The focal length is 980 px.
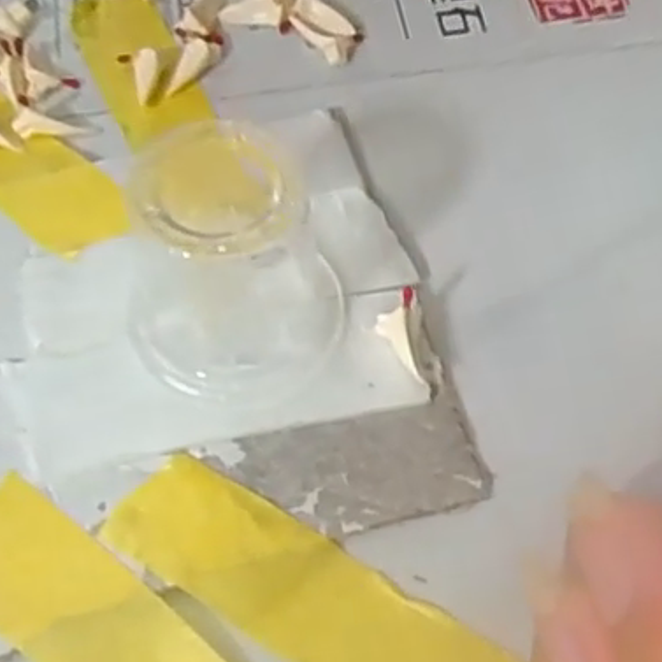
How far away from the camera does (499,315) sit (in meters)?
0.183

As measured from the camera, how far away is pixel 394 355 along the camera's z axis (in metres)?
0.172

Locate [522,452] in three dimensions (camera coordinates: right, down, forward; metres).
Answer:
(0.033, 0.021, 0.168)

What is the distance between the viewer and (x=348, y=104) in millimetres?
211

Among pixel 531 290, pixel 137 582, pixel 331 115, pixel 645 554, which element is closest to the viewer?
pixel 645 554

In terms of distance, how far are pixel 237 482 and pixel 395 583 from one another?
0.031 metres

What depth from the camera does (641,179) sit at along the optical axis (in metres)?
0.197

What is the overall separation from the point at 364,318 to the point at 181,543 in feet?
0.169

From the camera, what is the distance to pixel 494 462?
167 millimetres

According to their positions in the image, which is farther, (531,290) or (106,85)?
(106,85)

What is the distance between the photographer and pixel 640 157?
20.1 centimetres

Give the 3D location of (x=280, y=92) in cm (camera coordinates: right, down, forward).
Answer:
(-1.1, -5.1, 21.3)

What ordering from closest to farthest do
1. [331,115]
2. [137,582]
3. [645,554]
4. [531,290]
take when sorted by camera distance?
[645,554], [137,582], [531,290], [331,115]

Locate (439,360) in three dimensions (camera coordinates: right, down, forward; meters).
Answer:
(0.019, 0.005, 0.176)

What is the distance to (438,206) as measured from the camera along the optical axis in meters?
0.197

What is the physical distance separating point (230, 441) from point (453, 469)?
3.8 centimetres

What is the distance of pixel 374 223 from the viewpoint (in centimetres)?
18.8

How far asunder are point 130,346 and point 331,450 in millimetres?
40

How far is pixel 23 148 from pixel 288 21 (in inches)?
2.51

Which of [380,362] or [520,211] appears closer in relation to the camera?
[380,362]

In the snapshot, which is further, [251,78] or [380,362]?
[251,78]

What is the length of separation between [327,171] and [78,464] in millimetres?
76

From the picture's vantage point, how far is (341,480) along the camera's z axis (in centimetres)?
16.2
